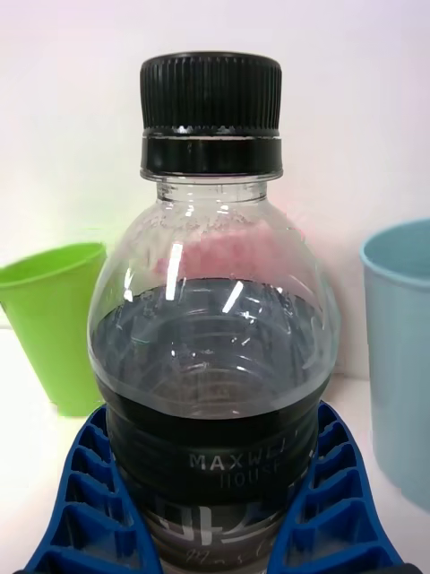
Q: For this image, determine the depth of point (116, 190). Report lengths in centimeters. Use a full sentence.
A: Relative to the camera, point (116, 190) sits at a depth of 52.6 centimeters.
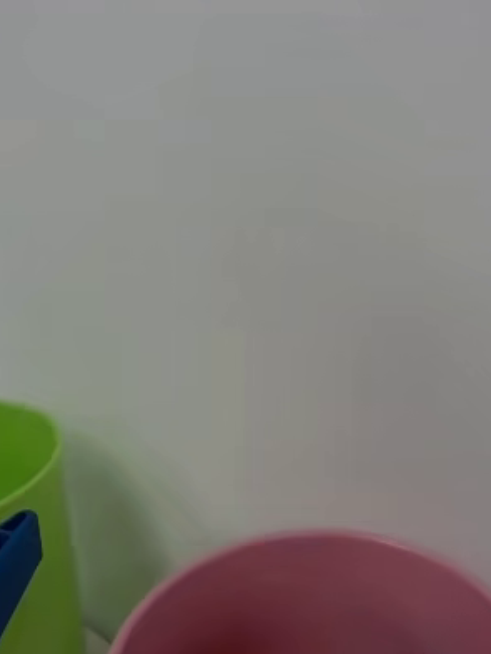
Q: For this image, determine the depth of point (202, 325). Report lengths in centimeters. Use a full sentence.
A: Relative to the camera, point (202, 325) sits at a depth of 36.6 centimeters.
